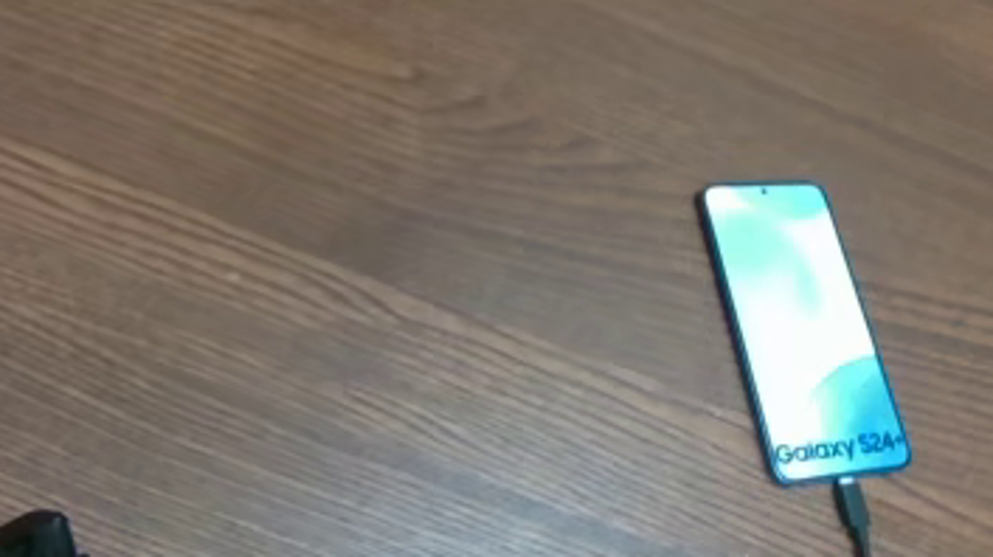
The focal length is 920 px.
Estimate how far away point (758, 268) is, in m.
0.468
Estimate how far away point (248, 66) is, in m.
0.458
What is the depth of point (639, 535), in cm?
40.0
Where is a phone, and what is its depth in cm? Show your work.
Position in the image: (814, 372)
Opposite edges: (760, 184), (844, 473)
Size in the image = sqrt((844 - 760)**2 + (473 - 184)**2) = 301 px
Real size ~ 15.3 cm
Distance from the camera = focal length * real size / size in the image = 920 * 15.3 / 301 = 46.8 cm
